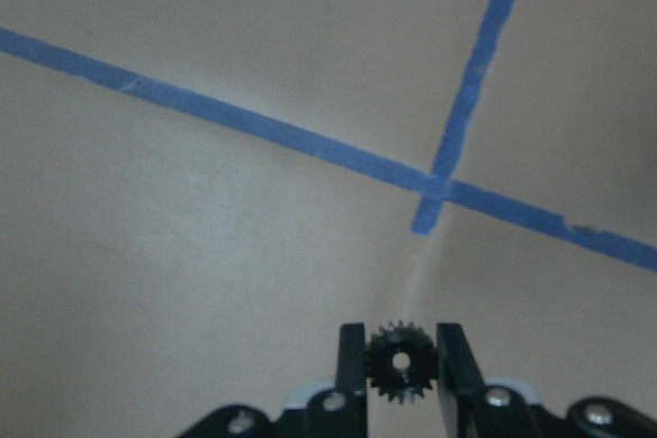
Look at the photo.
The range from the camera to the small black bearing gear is 160 millimetres.
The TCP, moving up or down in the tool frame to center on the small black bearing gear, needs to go 6 millimetres down.
